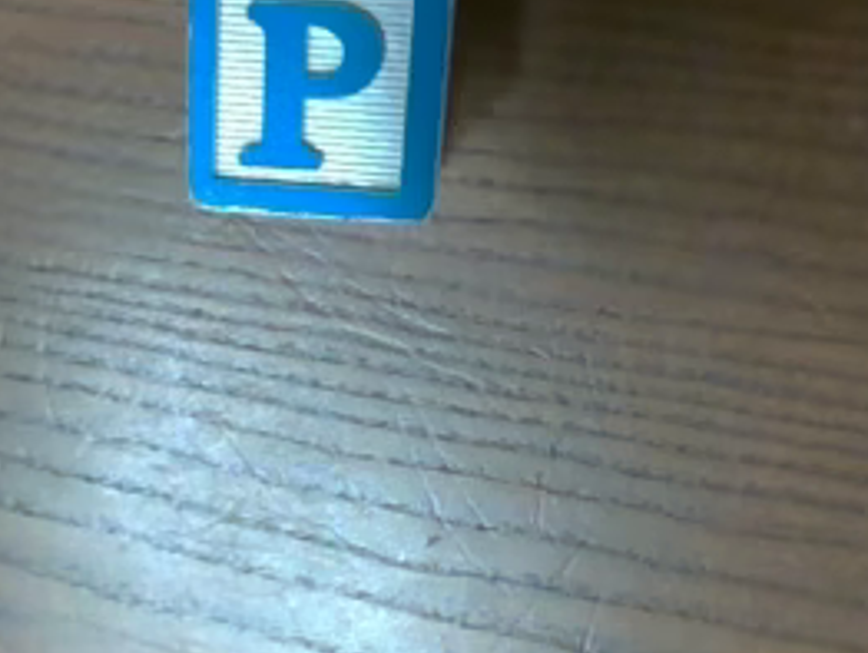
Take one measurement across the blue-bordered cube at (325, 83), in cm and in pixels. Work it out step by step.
Real size ≈ 2.9 cm
Edges: (189, 75), (444, 91)
Size in the image = sqrt((444 - 189)^2 + (91 - 75)^2) = 256 px
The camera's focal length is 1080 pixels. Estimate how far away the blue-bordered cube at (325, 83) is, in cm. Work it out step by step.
Distance from the camera = focal length * real size / size in the image = 1080 * 2.9 / 256 = 12.2 cm
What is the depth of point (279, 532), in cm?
18.0
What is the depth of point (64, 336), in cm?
17.3
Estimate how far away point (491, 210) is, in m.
0.156
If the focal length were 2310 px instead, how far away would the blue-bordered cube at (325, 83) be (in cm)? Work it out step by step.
Distance from the camera = focal length * real size / size in the image = 2310 * 2.9 / 256 = 26.2 cm
